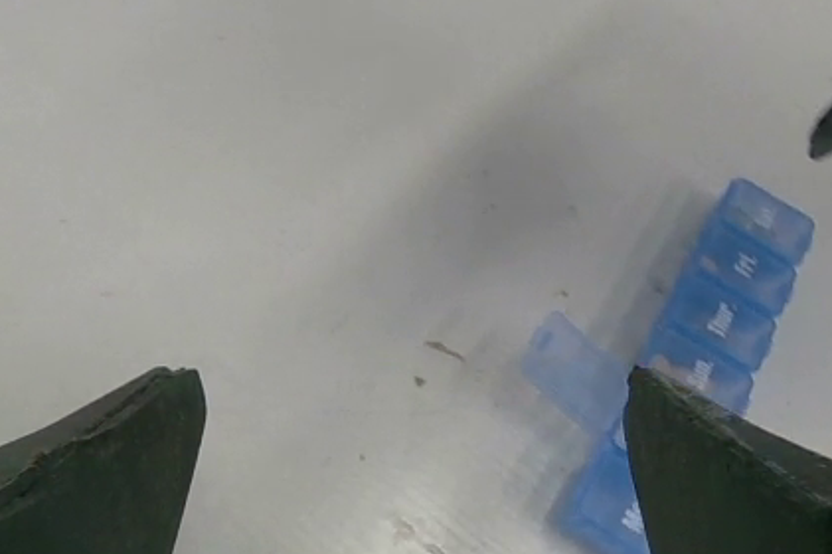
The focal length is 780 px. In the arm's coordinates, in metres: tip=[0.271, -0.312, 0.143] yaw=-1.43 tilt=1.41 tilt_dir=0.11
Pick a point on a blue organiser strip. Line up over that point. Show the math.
Blue organiser strip: at (712, 333)
Spot straight below the gripper: (343, 531)
Gap right in the picture ≈ 0.132 m
Gap up in the picture ≈ 0.073 m
Picture right, in the arm's axes = (cos(yaw), sin(yaw)) = (cos(-1.43), sin(-1.43)) = (0.140, -0.990)
Picture up, in the arm's axes = (-sin(yaw), cos(yaw)) = (0.990, 0.140)
Move = gap right × picture right + gap up × picture up = 0.132 × (0.140, -0.990) + 0.073 × (0.990, 0.140) = (0.091, -0.120) m
Goal = tip + move = (0.271, -0.312) + (0.091, -0.120) = (0.362, -0.432) m
Distance to move = √(0.091² + (-0.120)²) = 0.151 m
Lined up before moving (within 0.02 m)? 0.151 ≥ 0.02, so no
